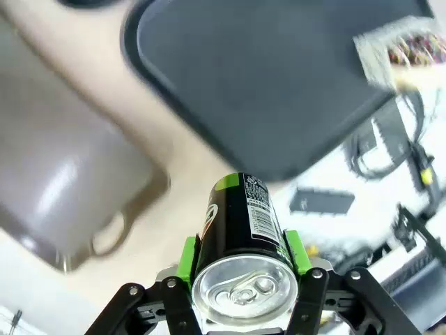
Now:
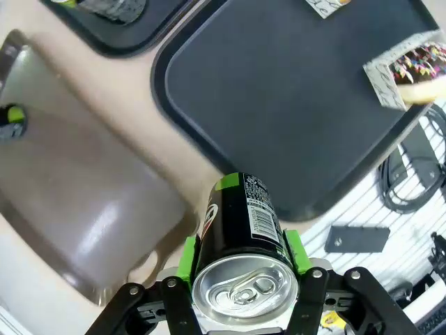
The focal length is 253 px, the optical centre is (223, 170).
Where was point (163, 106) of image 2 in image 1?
[133, 62]
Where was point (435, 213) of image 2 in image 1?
[400, 182]
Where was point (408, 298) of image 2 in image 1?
[368, 261]
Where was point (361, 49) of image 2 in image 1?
[354, 20]
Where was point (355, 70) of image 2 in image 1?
[343, 43]
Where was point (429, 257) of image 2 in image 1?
[391, 225]
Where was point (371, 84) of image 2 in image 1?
[359, 58]
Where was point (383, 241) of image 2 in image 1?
[348, 205]
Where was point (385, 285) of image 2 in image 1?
[348, 248]
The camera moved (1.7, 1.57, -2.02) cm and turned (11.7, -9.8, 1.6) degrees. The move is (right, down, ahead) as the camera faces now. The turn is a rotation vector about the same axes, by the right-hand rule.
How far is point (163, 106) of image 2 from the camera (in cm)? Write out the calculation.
Same point in image 1: (133, 62)
Lens distortion: too large to triangulate
Depth by eye ~ 26.9 cm
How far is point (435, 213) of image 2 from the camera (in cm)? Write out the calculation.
Same point in image 1: (400, 182)
Lens distortion: too large to triangulate
Depth by eye ~ 46.7 cm
